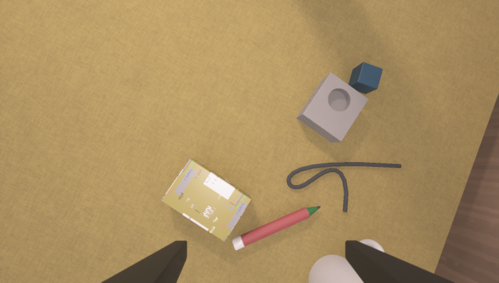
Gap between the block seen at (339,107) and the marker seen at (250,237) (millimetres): 103
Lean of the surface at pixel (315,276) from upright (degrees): 7
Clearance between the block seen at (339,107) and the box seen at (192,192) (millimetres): 144
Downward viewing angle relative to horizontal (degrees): 84
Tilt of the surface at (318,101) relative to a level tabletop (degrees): 0
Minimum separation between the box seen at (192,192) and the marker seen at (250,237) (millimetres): 13
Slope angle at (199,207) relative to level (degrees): 0
